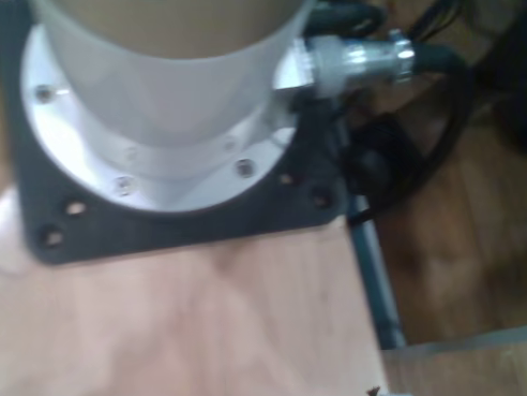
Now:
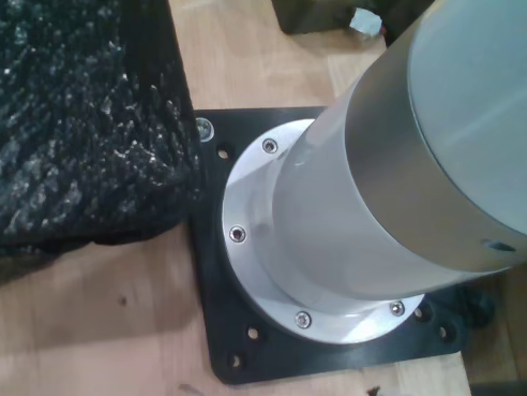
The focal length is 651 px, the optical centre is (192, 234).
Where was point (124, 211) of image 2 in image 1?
out of view
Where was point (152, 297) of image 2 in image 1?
out of view
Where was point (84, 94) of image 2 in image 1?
out of view
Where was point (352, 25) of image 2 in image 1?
out of view
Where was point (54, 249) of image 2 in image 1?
out of view
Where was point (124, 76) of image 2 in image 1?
out of view
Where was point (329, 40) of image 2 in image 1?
out of view
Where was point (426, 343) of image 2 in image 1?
[294, 211]
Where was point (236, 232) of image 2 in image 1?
[41, 93]
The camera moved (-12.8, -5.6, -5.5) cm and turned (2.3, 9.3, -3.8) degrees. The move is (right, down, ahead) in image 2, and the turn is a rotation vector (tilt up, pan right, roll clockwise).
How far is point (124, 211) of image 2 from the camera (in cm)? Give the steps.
Match in image 1: out of view, so can't triangulate
Estimated depth ~ 23.5 cm
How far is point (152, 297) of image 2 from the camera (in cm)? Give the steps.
Match in image 1: out of view, so can't triangulate
Estimated depth ~ 32.8 cm
